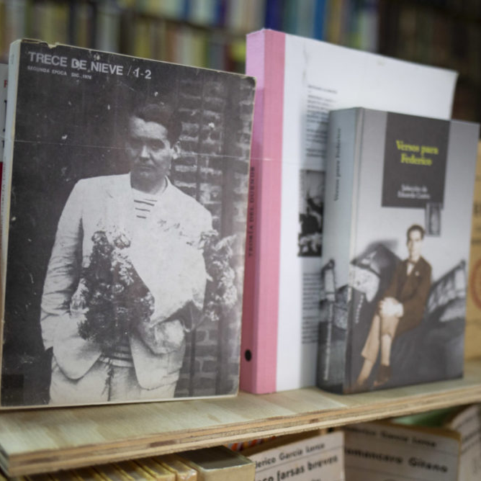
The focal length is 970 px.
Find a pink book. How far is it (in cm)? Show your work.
Pixel: (302, 187)
Edge pixels: (252, 391), (340, 47)
Size in pixels = sqrt((340 - 252)^2 + (391 - 47)^2) = 355 px
True size: about 27.0 cm
Depth = focal length * true size / size in pixels = 970 * 27.0 / 355 = 73.8 cm
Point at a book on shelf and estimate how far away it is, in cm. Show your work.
Pixel: (119, 229)
Edge pixels: (110, 401), (128, 57)
Size in pixels = sqrt((128 - 110)^2 + (401 - 57)^2) = 344 px
True size: about 23.4 cm
Depth = focal length * true size / size in pixels = 970 * 23.4 / 344 = 66.0 cm
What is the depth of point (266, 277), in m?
0.728
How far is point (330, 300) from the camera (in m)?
0.742
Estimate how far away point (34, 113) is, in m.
0.634
